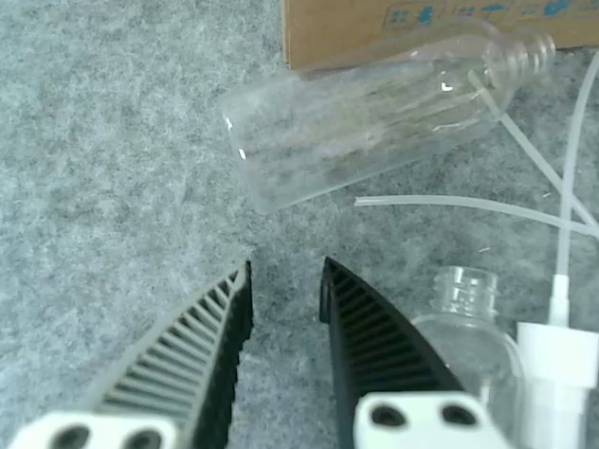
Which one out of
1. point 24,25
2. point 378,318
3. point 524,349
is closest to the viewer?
point 378,318

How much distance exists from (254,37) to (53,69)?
9.0cm

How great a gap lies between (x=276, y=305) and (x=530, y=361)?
9.0 centimetres

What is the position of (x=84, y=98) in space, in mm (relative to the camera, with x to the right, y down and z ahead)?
(-93, -55, 187)

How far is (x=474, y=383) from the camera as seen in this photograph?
5.44 inches

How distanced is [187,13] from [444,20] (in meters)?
0.111

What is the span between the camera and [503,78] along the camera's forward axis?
0.164 m

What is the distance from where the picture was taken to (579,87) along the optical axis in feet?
0.584

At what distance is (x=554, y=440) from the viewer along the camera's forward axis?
0.138 metres

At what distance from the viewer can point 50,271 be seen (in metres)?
0.171

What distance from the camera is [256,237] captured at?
0.170 meters

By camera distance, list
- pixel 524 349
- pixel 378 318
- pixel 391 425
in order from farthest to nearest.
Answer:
pixel 524 349, pixel 378 318, pixel 391 425

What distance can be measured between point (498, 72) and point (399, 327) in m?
0.118

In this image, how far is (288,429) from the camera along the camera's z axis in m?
0.157

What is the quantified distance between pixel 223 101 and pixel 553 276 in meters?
0.149

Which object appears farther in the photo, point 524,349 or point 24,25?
point 24,25

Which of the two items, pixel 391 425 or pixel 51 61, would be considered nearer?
pixel 391 425

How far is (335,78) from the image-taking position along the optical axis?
0.171 meters

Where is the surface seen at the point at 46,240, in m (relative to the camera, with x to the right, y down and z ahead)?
(-0.103, 0.006, 0.174)

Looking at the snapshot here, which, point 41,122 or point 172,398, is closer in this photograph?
point 172,398

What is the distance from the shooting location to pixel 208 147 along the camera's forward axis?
0.179 metres

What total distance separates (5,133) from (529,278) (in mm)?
225

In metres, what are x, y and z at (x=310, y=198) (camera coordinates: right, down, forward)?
(0.004, -0.010, 0.170)
